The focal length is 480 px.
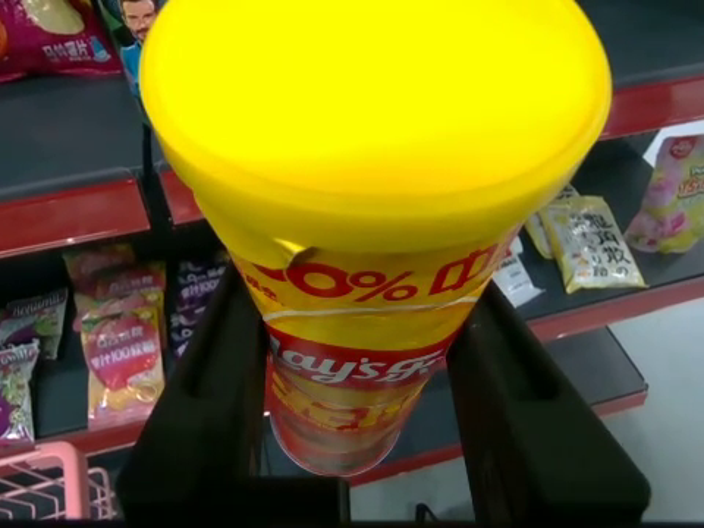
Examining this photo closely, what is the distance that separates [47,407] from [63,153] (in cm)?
45.9

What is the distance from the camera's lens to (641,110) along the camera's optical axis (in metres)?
0.424

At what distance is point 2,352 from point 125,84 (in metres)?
0.485

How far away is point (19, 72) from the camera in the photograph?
0.419 m

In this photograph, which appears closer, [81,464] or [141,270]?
[81,464]

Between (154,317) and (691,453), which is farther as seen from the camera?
(691,453)

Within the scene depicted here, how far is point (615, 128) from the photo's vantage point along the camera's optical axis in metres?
0.427

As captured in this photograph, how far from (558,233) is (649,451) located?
70.2 cm

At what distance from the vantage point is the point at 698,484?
1143 millimetres

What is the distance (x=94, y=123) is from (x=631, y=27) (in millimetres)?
496

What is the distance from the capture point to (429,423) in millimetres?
1054

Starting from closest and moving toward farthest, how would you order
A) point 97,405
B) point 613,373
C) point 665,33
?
point 665,33, point 97,405, point 613,373

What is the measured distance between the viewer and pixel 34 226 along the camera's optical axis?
0.333 metres

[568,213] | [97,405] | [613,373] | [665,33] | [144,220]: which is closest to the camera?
[144,220]

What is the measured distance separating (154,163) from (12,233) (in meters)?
0.116

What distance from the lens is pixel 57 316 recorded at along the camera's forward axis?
0.723 meters

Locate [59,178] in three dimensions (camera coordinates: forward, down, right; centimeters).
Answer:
(33.1, -6.3, -21.3)

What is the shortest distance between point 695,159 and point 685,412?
0.788 meters

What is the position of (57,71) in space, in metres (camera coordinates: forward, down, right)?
(0.422, -0.179, -0.272)

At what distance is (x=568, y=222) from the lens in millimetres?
848

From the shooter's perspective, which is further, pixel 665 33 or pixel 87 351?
pixel 87 351

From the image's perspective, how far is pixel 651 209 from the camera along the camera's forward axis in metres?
0.798

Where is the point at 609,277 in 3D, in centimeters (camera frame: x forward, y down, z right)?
(79.0, 2.3, 41.2)
